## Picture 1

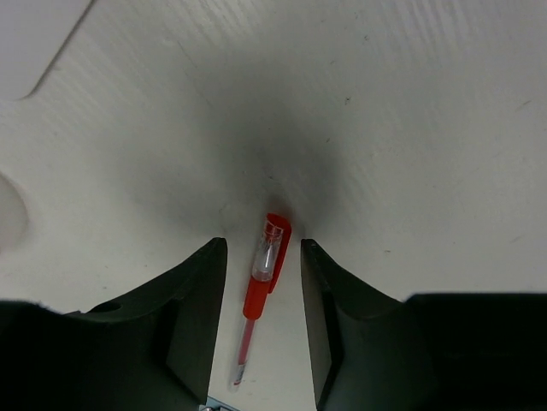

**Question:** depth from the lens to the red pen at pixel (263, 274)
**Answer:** Roughly 0.160 metres from the viewpoint.

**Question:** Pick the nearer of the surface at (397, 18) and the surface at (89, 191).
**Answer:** Looks like the surface at (397, 18).

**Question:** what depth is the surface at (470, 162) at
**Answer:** Estimated at 0.132 metres.

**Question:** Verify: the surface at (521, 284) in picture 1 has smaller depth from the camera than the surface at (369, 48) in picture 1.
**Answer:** no

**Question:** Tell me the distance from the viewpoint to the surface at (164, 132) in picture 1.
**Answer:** About 0.128 metres from the camera.

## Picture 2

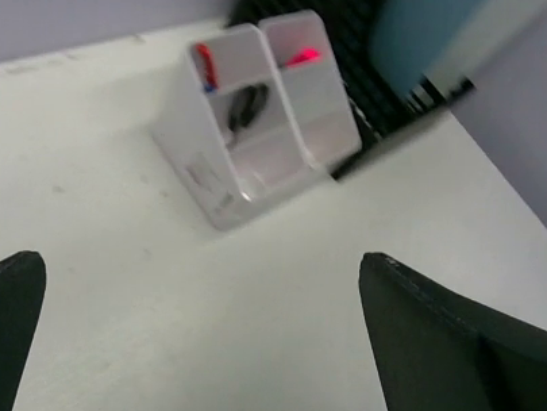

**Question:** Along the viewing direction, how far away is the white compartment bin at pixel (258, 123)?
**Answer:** Looks like 0.572 metres.

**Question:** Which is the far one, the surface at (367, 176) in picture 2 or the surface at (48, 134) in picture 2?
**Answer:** The surface at (367, 176) in picture 2 is the more distant one.

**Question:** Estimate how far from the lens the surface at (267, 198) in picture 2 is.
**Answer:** The depth is 0.552 metres.

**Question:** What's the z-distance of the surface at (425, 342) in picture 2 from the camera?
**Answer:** 0.106 metres.

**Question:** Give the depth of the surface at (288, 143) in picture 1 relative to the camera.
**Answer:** The camera is 0.129 metres from the surface at (288, 143) in picture 1.

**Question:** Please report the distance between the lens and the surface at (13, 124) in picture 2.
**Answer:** Close to 0.503 metres.

